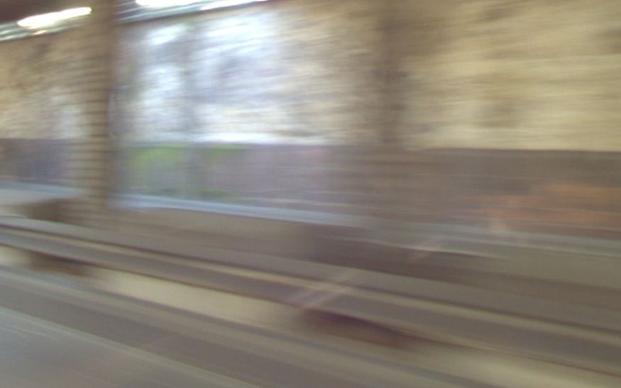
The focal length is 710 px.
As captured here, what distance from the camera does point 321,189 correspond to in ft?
41.5

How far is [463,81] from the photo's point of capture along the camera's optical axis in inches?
437

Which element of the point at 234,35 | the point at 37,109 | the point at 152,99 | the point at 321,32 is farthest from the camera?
the point at 37,109

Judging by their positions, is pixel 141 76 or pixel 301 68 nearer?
pixel 301 68

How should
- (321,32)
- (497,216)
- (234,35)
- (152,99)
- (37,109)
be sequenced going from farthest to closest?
(37,109)
(152,99)
(234,35)
(321,32)
(497,216)

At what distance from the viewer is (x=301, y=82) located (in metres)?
12.9

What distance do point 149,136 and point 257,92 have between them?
3138 millimetres

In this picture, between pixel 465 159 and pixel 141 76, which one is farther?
pixel 141 76

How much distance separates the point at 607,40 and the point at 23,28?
1429 cm

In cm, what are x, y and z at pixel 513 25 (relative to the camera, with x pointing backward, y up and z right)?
(-1058, 244, 298)

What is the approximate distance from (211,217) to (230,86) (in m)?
3.63

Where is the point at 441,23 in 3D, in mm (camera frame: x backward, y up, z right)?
(-11180, 2626, 2051)

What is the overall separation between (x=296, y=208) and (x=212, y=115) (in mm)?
3204

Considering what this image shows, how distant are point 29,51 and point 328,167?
10.2 m

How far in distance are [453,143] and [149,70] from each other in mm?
7388

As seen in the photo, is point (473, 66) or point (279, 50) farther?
point (279, 50)

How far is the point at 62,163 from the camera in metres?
17.3

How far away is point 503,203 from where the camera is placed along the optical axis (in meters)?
10.8

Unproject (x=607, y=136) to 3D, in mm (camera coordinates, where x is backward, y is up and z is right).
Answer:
(-9948, 779, 4001)

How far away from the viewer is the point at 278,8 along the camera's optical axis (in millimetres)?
13064

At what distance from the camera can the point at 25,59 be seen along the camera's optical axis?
18.3 meters

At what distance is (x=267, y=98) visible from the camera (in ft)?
43.9

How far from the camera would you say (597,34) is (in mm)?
9897
